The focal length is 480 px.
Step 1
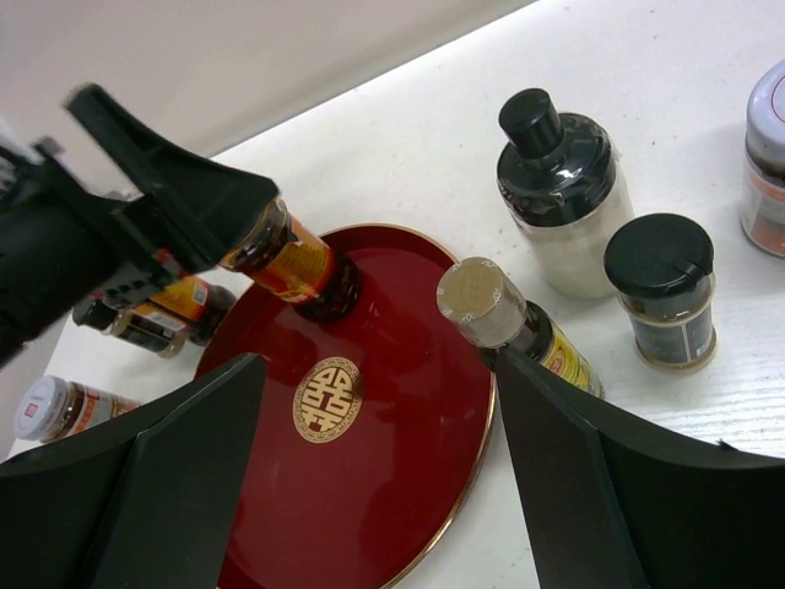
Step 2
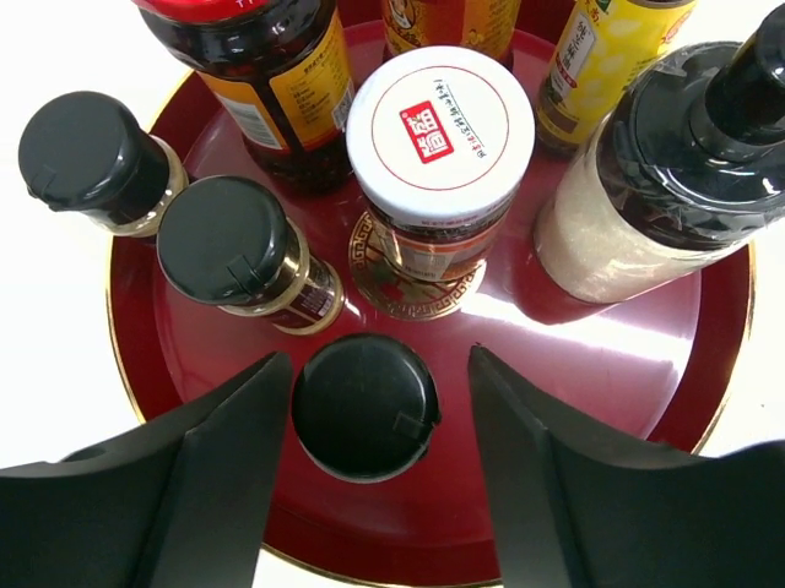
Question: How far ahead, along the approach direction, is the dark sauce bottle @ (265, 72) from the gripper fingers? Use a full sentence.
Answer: For the fingertips to be even with the dark sauce bottle @ (265, 72), the arm must advance 8 centimeters.

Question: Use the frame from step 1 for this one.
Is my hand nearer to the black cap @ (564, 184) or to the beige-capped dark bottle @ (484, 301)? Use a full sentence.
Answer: Of the two candidates, the black cap @ (564, 184) and the beige-capped dark bottle @ (484, 301), the one nearest the TCP is the beige-capped dark bottle.

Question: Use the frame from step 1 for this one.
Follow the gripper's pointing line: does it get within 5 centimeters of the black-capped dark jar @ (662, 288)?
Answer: no

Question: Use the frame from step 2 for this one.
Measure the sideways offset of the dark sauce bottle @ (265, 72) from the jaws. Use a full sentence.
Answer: The left/right displacement of the dark sauce bottle @ (265, 72) relative to the tool tip is 4 centimeters left.

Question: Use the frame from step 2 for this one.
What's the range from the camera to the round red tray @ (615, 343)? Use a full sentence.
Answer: The round red tray @ (615, 343) appears at a camera distance of 23 centimeters.

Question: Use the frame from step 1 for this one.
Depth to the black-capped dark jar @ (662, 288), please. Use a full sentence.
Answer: The camera is separated from the black-capped dark jar @ (662, 288) by 19 centimeters.

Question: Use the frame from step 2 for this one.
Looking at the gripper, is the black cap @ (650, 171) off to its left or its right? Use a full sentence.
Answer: Horizontally, the black cap @ (650, 171) is offset from the gripper to the right.

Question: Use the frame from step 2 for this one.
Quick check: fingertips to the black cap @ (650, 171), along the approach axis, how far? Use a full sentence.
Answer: Measured along the approach axis, the fingertips are short of the black cap @ (650, 171) by 3 centimeters.

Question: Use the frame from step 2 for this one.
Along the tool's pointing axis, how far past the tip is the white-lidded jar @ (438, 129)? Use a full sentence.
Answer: Along the gripper's pointing direction, the white-lidded jar @ (438, 129) lies ahead of the fingertips by 6 centimeters.

